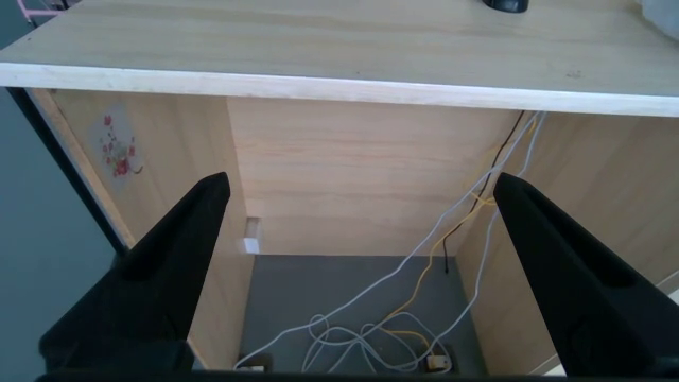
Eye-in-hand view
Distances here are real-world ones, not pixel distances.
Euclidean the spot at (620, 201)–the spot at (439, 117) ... 42.7 centimetres
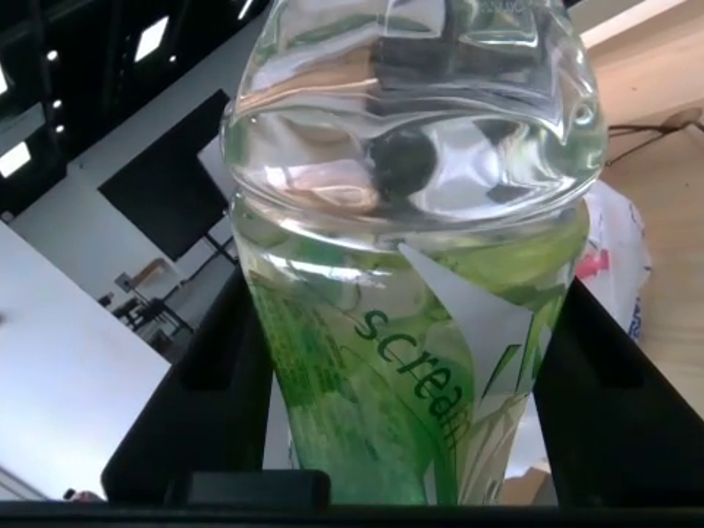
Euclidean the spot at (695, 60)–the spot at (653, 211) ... 22.3 centimetres
